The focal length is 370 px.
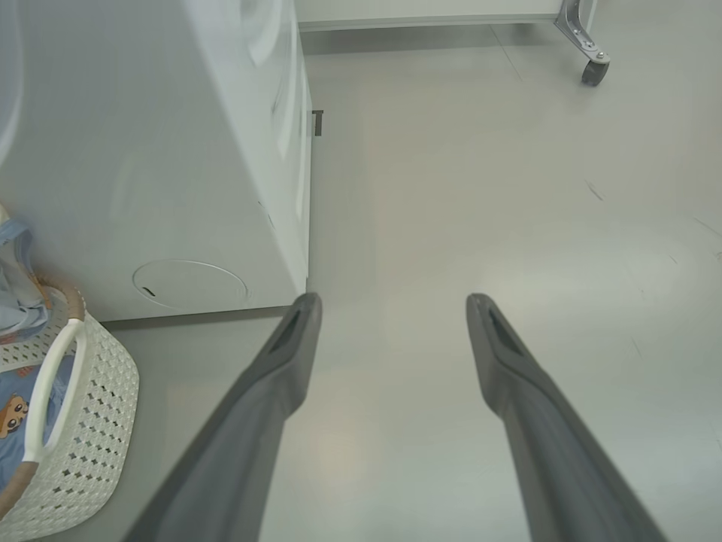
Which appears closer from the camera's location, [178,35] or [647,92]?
[178,35]

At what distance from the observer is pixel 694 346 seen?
42.4 centimetres

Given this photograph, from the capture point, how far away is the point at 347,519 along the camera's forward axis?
340 mm

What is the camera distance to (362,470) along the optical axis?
14.41 inches

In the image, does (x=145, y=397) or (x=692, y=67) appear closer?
(x=145, y=397)

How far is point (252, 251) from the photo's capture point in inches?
14.34

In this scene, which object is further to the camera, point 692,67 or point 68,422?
point 692,67

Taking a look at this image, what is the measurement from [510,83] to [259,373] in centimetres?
92.0

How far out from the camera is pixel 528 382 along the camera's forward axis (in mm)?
76

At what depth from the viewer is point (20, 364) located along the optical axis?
43.7 centimetres

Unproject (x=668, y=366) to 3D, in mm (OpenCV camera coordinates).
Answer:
(370, 115, 411)

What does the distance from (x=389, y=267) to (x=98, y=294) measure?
13.52 inches

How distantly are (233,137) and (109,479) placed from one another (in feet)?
1.10

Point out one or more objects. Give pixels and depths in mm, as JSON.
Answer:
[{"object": "caster", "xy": [593, 71], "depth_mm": 772}, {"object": "basket", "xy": [109, 392], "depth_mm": 347}, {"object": "machine", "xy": [124, 151], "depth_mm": 262}]

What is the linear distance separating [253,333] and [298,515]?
0.21m

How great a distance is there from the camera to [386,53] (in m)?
0.92

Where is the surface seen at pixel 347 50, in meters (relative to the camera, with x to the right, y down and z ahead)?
(-0.035, -0.545, 0.949)

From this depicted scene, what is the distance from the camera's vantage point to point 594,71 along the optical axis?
771 mm
